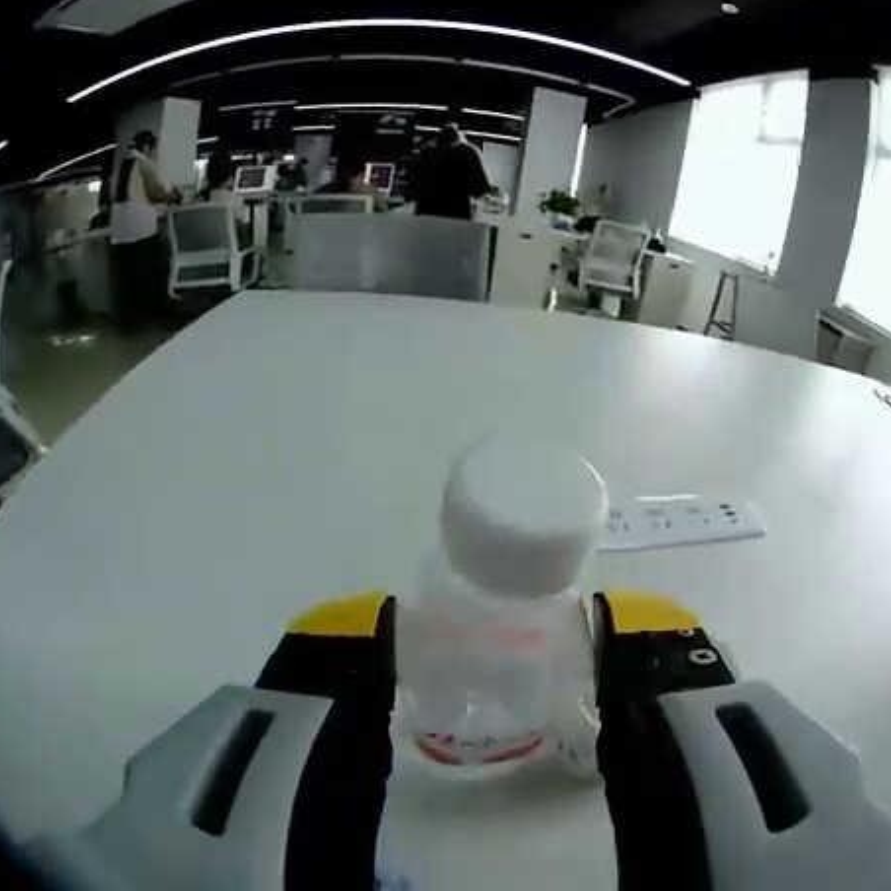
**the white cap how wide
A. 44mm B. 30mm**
B

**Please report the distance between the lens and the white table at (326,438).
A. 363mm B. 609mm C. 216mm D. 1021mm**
A

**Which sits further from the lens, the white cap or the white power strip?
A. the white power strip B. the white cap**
A

